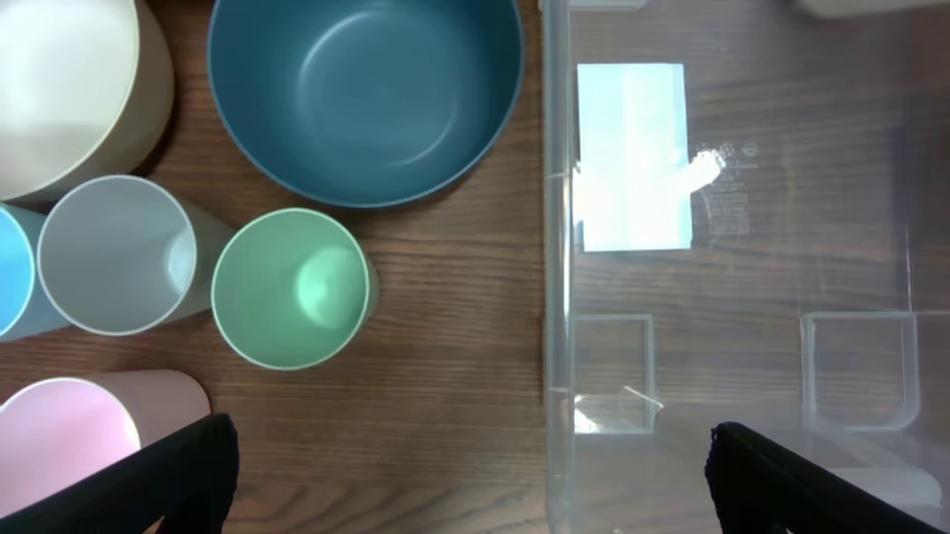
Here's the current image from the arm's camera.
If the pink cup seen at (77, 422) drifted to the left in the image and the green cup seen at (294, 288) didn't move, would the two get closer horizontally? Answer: no
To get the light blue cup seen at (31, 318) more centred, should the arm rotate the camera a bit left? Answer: yes
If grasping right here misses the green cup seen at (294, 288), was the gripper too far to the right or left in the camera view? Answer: right
